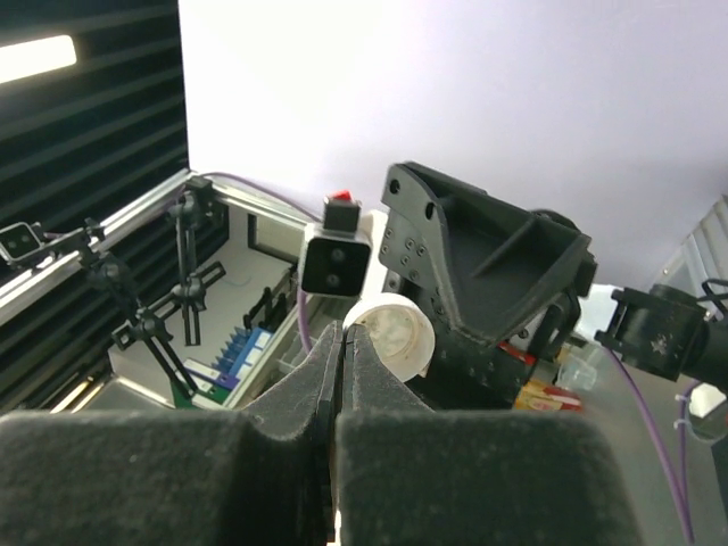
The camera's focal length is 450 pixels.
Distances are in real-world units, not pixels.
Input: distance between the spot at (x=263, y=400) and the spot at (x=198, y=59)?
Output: A straight line from the spot at (x=263, y=400) to the spot at (x=198, y=59) would be 87.4 cm long.
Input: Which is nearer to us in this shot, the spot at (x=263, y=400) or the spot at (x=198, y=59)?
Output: From the camera's viewpoint, the closer of the spot at (x=263, y=400) and the spot at (x=198, y=59) is the spot at (x=263, y=400).
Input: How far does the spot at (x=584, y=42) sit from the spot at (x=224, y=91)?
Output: The distance of the spot at (x=224, y=91) from the spot at (x=584, y=42) is about 60.0 cm.
